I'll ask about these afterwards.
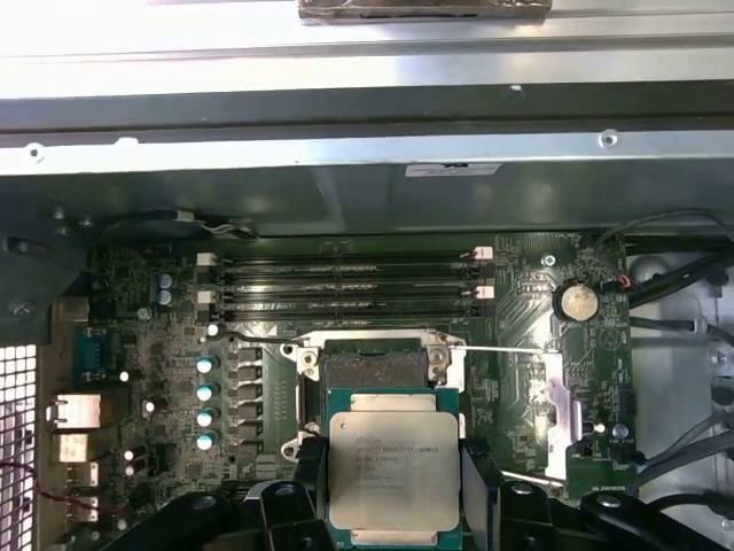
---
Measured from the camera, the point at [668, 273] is 26.1 centimetres away.
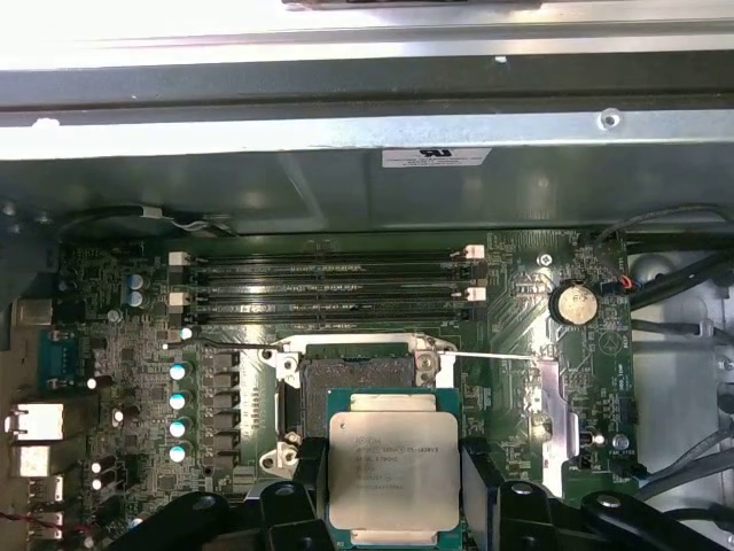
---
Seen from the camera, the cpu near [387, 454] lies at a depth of 14.9 centimetres.
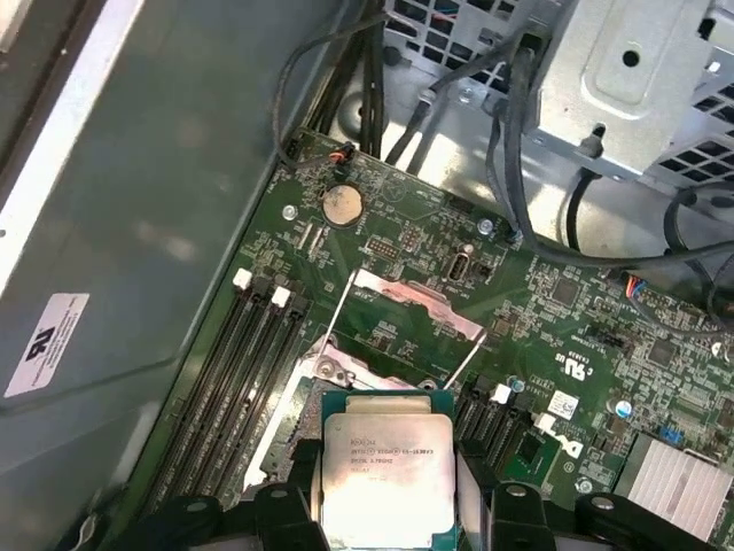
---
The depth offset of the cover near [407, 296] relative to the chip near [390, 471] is 8.4 centimetres.
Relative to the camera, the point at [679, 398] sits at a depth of 23.1 centimetres.
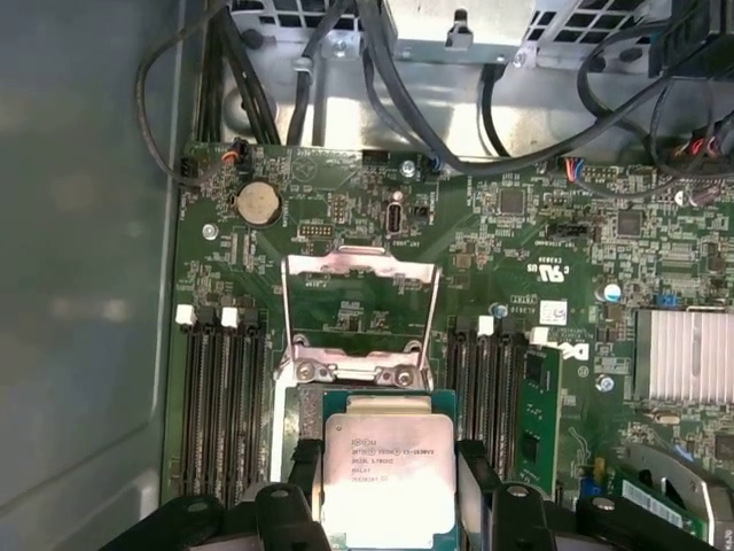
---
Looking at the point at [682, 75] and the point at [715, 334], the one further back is the point at [715, 334].
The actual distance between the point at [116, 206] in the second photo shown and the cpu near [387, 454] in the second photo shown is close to 14.6 centimetres.
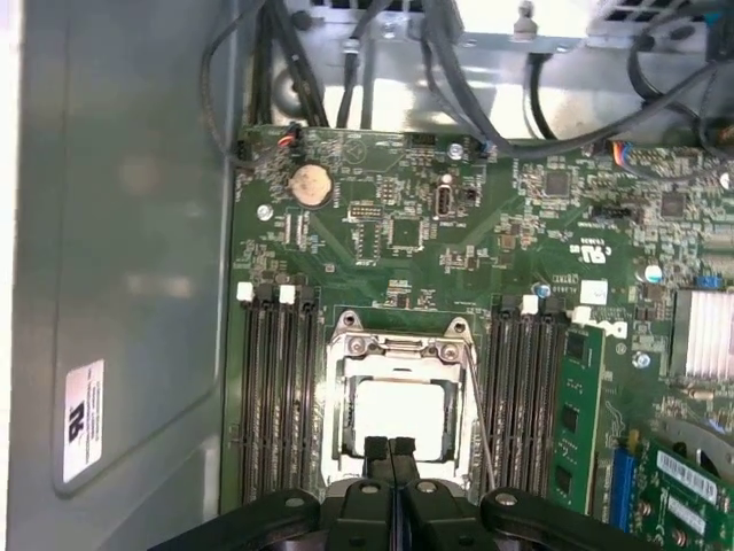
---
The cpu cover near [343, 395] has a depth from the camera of 22.8 centimetres.
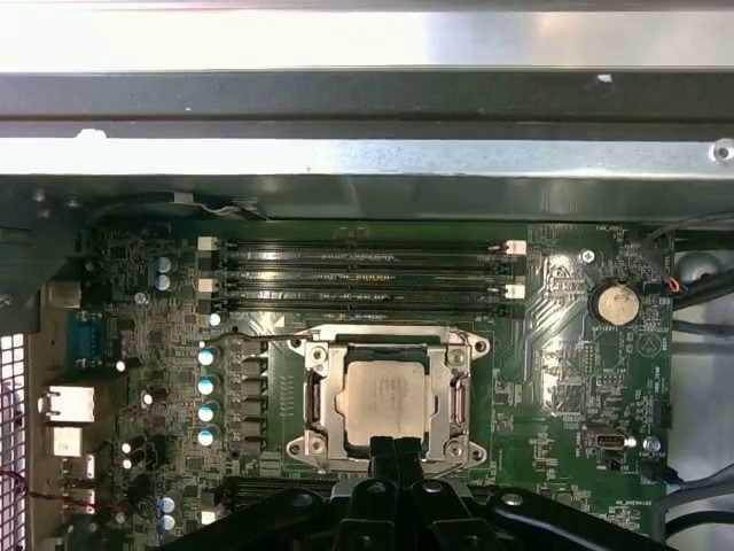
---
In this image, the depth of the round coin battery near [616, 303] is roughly 22.2 centimetres.
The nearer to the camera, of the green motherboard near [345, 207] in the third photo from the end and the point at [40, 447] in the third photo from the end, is the point at [40, 447] in the third photo from the end.
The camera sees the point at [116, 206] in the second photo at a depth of 18.7 centimetres.
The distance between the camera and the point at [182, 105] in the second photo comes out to 9.4 centimetres.
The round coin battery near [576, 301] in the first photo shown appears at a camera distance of 24.7 centimetres.
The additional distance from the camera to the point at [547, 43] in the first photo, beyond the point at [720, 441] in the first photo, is 9.3 centimetres.
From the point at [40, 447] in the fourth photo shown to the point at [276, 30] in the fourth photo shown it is 21.1 centimetres.
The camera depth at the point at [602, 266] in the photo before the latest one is 22.7 centimetres.
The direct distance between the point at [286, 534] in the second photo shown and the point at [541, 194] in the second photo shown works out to 14.5 centimetres.
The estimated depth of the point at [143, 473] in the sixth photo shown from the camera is 23.9 centimetres.
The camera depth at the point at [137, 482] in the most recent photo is 23.5 centimetres.
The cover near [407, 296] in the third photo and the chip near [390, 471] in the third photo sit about 10.1 centimetres from each other.
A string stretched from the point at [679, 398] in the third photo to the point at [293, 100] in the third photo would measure 24.7 centimetres.
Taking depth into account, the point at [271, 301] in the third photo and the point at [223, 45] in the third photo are 12.3 centimetres apart.
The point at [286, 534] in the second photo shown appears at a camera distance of 9.2 centimetres.
